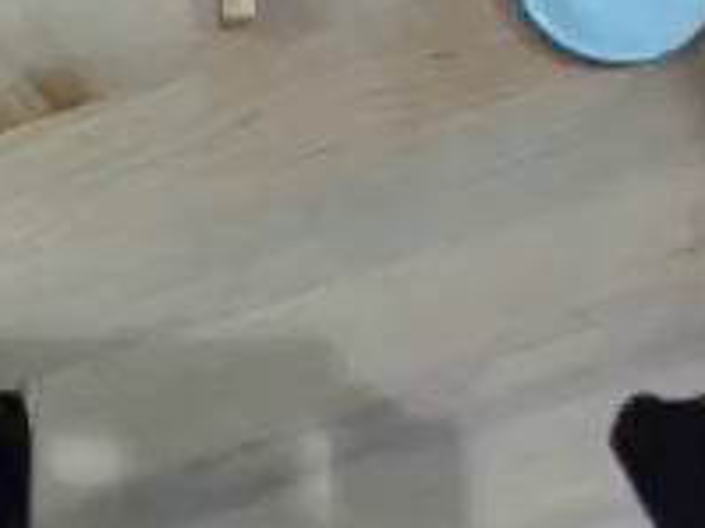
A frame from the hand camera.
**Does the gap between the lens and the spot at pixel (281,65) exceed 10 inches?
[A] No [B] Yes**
[B] Yes

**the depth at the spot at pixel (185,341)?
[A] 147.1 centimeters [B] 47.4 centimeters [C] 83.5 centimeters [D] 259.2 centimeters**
[B] 47.4 centimeters

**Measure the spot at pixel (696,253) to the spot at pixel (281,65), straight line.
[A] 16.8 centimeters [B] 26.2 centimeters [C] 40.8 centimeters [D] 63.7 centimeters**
[A] 16.8 centimeters

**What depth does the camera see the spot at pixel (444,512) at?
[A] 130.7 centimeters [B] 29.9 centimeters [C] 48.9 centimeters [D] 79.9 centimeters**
[C] 48.9 centimeters

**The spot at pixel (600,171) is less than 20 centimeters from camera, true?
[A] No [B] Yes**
[A] No

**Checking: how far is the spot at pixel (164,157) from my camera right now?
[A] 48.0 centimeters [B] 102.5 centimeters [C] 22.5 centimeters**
[A] 48.0 centimeters

